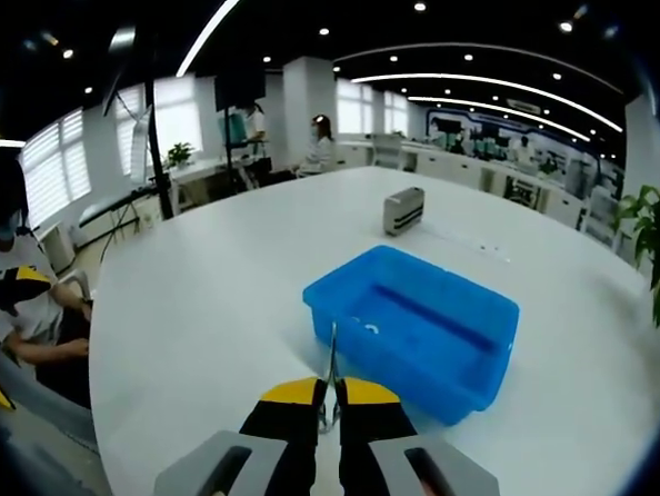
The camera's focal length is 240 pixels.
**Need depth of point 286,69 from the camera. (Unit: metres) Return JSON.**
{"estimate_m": 3.41}

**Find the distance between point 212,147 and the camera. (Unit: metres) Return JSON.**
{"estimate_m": 3.67}

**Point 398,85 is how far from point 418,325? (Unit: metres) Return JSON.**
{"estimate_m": 6.87}

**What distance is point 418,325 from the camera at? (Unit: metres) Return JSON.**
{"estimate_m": 0.22}

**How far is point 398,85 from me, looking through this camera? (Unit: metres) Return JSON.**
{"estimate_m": 5.07}

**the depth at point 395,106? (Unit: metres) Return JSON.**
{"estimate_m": 5.42}

